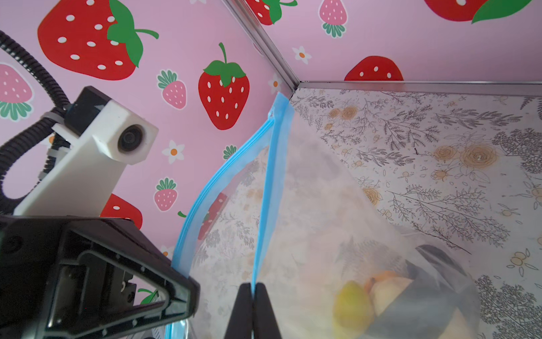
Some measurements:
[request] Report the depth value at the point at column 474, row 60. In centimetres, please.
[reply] 41.9 centimetres.
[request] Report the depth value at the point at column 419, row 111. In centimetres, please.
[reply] 46.9 centimetres.
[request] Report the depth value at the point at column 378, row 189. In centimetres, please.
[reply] 44.5 centimetres.
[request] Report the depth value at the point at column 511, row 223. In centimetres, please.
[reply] 32.3 centimetres.
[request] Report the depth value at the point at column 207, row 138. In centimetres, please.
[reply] 67.8 centimetres.
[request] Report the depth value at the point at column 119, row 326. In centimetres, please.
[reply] 11.3 centimetres.
